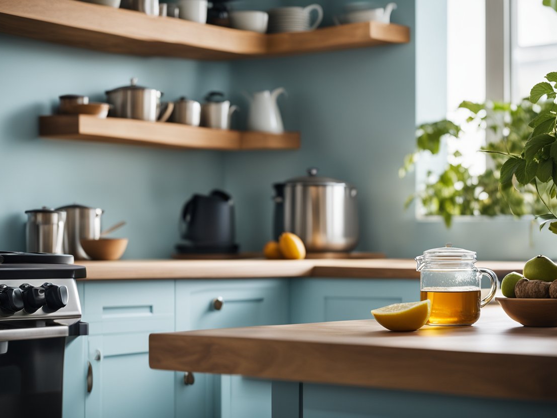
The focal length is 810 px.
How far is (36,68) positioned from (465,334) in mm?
2378

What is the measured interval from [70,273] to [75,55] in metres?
1.28

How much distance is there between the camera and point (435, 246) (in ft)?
10.8

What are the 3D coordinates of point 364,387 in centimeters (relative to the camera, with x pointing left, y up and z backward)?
(-11, -22, -100)

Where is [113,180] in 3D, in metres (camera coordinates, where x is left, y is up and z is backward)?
(0.68, 0.12, -3.34)

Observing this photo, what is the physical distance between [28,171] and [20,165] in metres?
0.04

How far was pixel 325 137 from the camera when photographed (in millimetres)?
3610

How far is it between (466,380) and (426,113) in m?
2.61

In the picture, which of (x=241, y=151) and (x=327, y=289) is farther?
(x=241, y=151)

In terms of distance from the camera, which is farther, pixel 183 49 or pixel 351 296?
pixel 183 49

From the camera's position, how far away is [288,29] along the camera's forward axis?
3523 millimetres

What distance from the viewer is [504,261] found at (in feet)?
10.4

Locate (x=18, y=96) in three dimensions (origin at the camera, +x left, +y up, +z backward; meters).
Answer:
(0.97, 0.42, -3.01)

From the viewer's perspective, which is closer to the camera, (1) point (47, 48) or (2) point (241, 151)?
(1) point (47, 48)

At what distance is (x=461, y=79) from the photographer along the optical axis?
11.5 feet

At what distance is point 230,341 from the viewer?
41.6 inches

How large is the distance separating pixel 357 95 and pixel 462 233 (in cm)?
77

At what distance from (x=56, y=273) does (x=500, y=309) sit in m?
1.19

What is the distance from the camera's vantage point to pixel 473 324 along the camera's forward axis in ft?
4.31

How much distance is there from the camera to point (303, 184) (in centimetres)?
329

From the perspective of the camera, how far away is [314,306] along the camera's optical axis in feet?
9.62
